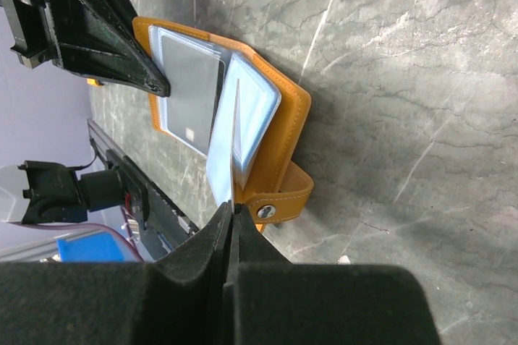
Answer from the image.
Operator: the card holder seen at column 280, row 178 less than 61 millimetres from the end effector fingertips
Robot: yes
